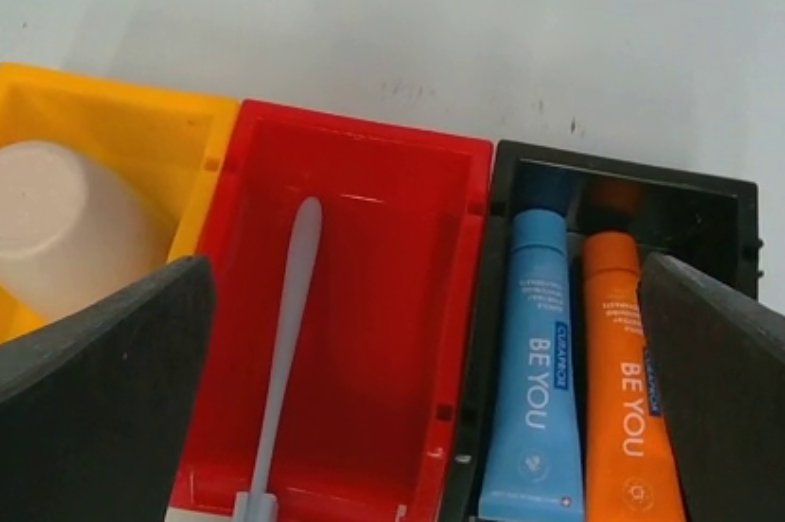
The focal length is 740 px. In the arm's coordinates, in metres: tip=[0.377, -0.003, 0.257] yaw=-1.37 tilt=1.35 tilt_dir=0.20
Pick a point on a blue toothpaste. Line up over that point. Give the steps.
Blue toothpaste: at (532, 471)
Spot straight below the gripper: (419, 412)
Offset right in the image ≈ 0.049 m
Offset up in the image ≈ -0.021 m
Image right, in the arm's axes = (cos(yaw), sin(yaw)) = (cos(-1.37), sin(-1.37)) = (0.199, -0.980)
Image up, in the arm's axes = (-sin(yaw), cos(yaw)) = (0.980, 0.199)
Move = offset right · image right + offset up · image up = 0.049 · (0.199, -0.980) + (-0.021) · (0.980, 0.199) = (-0.011, -0.052) m
Target = tip + move = (0.377, -0.003) + (-0.011, -0.052) = (0.366, -0.055) m
Length of the move = √((-0.011)² + (-0.052)²) = 0.053 m
Already lined up (within 0.02 m)? 0.053 ≥ 0.02, so no
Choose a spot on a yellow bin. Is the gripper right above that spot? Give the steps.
Yellow bin: at (163, 137)
Spot straight below the gripper: (419, 412)
Offset right in the image ≈ -0.130 m
Offset up in the image ≈ 0.135 m
Image right, in the arm's axes = (cos(yaw), sin(yaw)) = (cos(-1.37), sin(-1.37)) = (0.199, -0.980)
Image up, in the arm's axes = (-sin(yaw), cos(yaw)) = (0.980, 0.199)
Move = offset right · image right + offset up · image up = -0.130 · (0.199, -0.980) + 0.135 · (0.980, 0.199) = (0.106, 0.154) m
Target = tip + move = (0.377, -0.003) + (0.106, 0.154) = (0.483, 0.151) m
Length of the move = √(0.106² + 0.154²) = 0.187 m
Lined up (within 0.02 m)? 0.187 ≥ 0.02, so no
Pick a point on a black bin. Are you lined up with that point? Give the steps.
Black bin: at (697, 220)
Spot straight below the gripper: (419, 412)
Offset right in the image ≈ 0.134 m
Offset up in the image ≈ 0.093 m
Image right, in the arm's axes = (cos(yaw), sin(yaw)) = (cos(-1.37), sin(-1.37)) = (0.199, -0.980)
Image up, in the arm's axes = (-sin(yaw), cos(yaw)) = (0.980, 0.199)
Move = offset right · image right + offset up · image up = 0.134 · (0.199, -0.980) + 0.093 · (0.980, 0.199) = (0.118, -0.113) m
Target = tip + move = (0.377, -0.003) + (0.118, -0.113) = (0.495, -0.116) m
Length of the move = √(0.118² + (-0.113)²) = 0.163 m
Lined up (within 0.02 m)? 0.163 ≥ 0.02, so no
